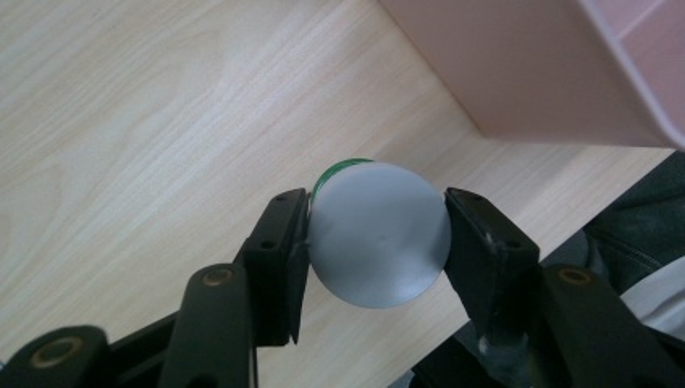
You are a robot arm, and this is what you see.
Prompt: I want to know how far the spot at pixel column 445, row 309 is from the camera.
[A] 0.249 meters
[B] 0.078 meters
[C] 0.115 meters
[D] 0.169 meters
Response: [A] 0.249 meters

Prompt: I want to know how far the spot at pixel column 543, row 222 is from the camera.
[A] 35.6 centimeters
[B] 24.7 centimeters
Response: [B] 24.7 centimeters

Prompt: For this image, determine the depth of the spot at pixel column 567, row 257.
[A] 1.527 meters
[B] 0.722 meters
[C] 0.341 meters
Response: [C] 0.341 meters

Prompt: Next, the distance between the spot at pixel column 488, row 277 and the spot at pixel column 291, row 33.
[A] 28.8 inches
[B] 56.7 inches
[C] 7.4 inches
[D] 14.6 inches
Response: [C] 7.4 inches

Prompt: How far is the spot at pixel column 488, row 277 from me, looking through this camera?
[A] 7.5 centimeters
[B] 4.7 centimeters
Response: [A] 7.5 centimeters

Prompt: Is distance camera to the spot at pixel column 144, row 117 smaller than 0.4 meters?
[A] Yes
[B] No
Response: [A] Yes

